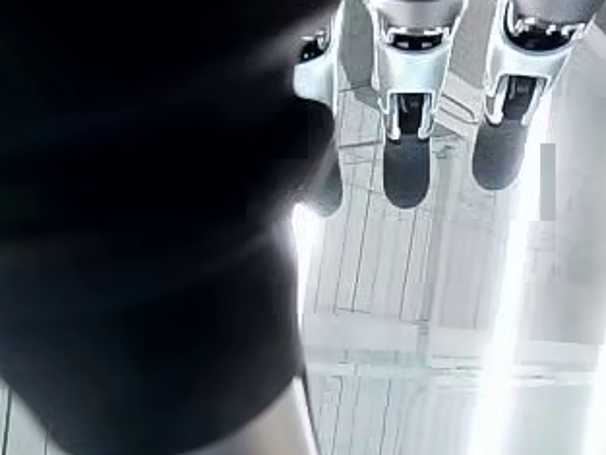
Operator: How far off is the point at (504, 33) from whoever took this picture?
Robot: 14.7 cm
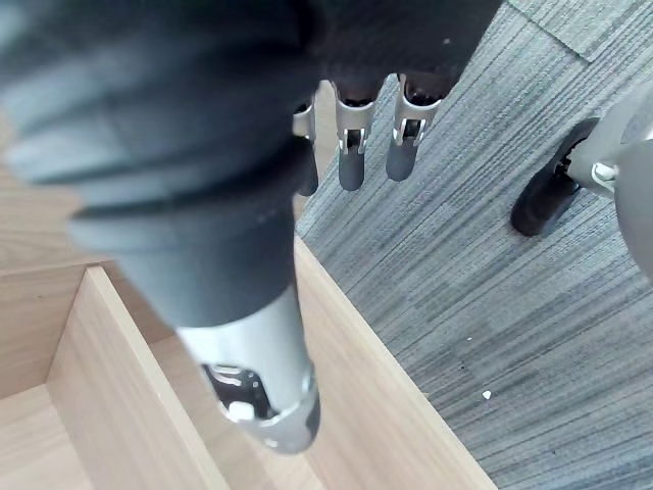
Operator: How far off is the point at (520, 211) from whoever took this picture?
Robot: 51.8 cm
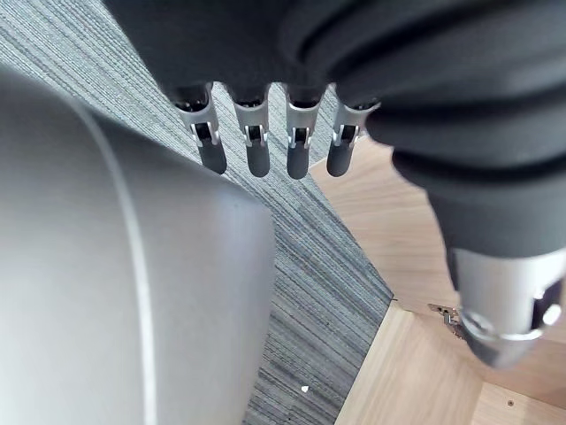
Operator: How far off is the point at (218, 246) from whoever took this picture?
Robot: 6.4 cm
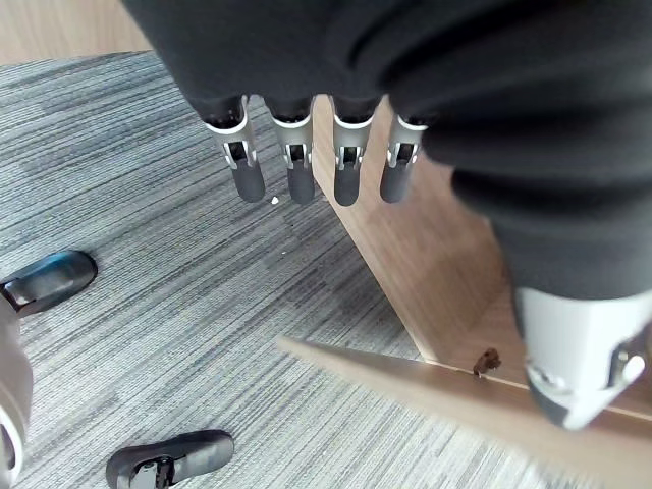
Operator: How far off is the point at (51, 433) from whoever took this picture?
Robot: 44.7 cm
